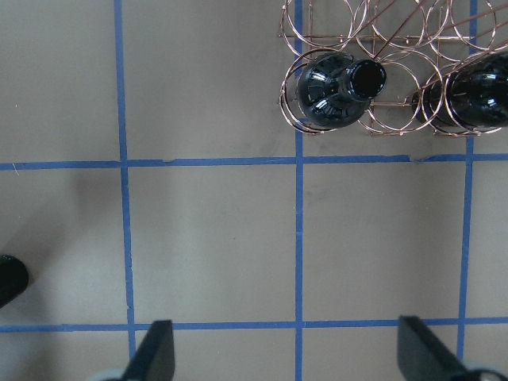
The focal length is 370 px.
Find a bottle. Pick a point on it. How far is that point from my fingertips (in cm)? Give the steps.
Where the fingertips would meet: at (282, 323), depth ≈ 16.0 cm
Bottle: at (334, 105), depth ≈ 33.3 cm
Forward = object depth − fingertip depth = 33.3 − 16.0 = 17.3 cm
Right of the fingertips ≈ 5.9 cm
Down from the fingertips ≈ -13.5 cm
Total distance = √(forward² + right² + down²) = √(17.3² + 5.9² + (-13.5)²) = 22.7 cm
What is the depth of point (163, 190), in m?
0.519
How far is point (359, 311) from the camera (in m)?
0.537
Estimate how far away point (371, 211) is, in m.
0.522
